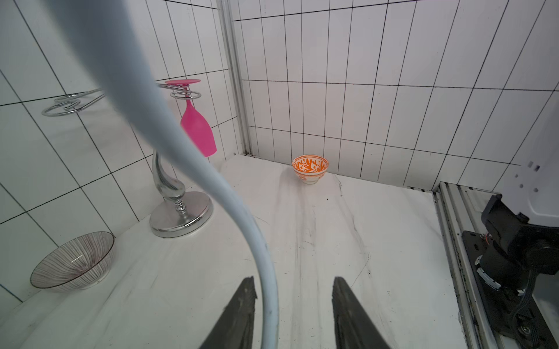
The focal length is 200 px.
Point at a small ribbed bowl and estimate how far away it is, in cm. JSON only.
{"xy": [76, 265], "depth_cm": 40.9}
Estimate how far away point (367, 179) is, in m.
0.70
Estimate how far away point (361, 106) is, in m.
0.61
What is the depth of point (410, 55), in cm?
50.2
